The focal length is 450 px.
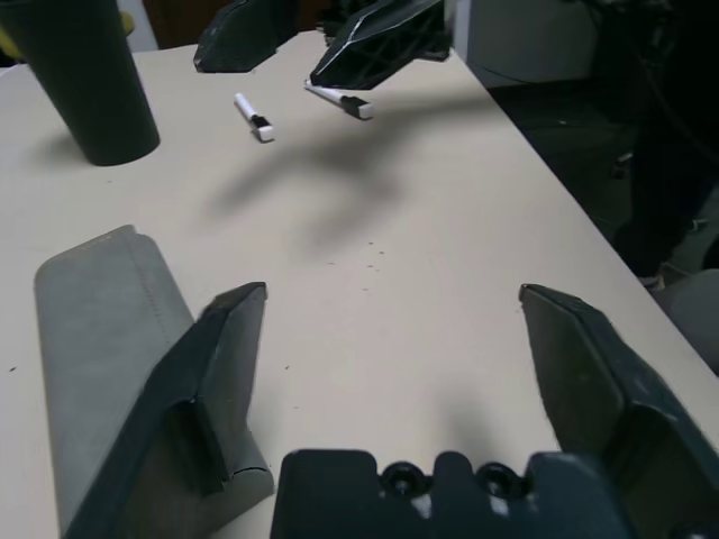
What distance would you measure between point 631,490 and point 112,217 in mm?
317

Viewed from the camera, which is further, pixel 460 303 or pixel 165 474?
pixel 460 303

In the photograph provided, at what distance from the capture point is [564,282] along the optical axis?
0.210m

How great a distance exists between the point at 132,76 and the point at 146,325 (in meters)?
0.250

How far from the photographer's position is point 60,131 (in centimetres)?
42.5

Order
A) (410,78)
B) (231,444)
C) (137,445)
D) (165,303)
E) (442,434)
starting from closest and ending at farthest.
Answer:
(137,445) < (231,444) < (442,434) < (165,303) < (410,78)

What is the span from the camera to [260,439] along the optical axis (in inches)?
6.50

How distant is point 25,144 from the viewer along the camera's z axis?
1.341 ft

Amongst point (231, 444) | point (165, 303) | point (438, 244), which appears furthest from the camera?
point (438, 244)

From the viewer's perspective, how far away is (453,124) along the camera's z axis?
0.351 meters

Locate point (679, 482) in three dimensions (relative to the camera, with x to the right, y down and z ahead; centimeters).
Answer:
(4.8, 3.3, 6.7)

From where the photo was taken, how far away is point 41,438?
17.4 cm

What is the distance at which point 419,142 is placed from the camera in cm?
33.4

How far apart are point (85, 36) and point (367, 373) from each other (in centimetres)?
29.6

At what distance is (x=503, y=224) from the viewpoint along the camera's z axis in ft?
0.814

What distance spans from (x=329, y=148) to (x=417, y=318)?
0.187m

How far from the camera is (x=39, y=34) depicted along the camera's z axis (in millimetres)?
283

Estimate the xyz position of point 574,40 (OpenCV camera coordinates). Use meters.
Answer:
(1.035, -1.103, 2.147)

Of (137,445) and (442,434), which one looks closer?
(137,445)

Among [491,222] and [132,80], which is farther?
[132,80]

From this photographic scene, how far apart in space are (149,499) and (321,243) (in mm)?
192

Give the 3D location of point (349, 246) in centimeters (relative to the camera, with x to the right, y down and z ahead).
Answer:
(-0.7, -1.2, 24.8)

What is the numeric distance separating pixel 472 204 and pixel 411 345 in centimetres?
11.2
